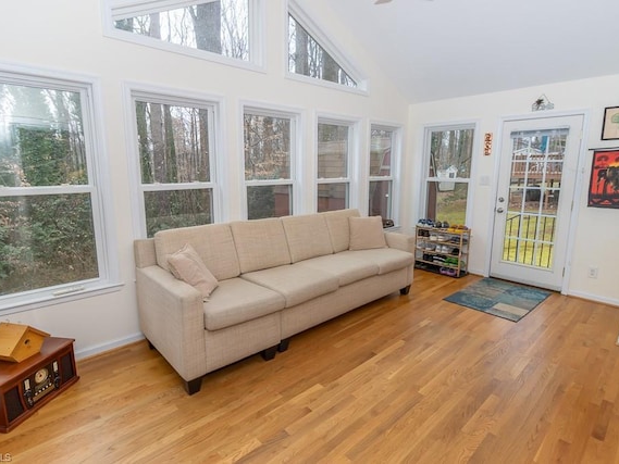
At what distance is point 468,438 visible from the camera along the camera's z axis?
1832 millimetres

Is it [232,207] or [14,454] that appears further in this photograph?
[232,207]

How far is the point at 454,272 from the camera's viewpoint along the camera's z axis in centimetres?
453

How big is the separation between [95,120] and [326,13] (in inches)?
106

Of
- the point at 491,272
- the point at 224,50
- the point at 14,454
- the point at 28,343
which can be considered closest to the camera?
the point at 14,454

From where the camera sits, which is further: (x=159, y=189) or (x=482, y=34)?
(x=482, y=34)

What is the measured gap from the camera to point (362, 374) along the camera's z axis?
240cm

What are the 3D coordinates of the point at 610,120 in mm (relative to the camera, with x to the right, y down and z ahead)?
(2971, -1103, 3430)

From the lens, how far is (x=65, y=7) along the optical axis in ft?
7.32

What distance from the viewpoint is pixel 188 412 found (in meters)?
2.02

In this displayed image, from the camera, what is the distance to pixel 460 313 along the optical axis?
11.1 feet

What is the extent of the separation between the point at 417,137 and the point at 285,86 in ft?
7.66

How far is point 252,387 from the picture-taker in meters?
2.26

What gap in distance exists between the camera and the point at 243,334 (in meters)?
2.36

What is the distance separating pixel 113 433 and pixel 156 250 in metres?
1.26

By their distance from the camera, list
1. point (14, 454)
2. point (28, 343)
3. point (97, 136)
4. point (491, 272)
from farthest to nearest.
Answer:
point (491, 272) > point (97, 136) > point (28, 343) > point (14, 454)

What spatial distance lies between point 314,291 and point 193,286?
3.02ft

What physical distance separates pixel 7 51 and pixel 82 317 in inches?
69.5

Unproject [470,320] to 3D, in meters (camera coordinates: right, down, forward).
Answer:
(1.50, 0.82, 3.25)

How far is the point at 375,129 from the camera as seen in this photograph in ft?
15.6

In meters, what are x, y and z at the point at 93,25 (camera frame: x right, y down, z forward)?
(-1.46, -1.39, 2.35)

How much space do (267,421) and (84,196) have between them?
2004 mm

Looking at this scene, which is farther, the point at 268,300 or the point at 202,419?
the point at 268,300
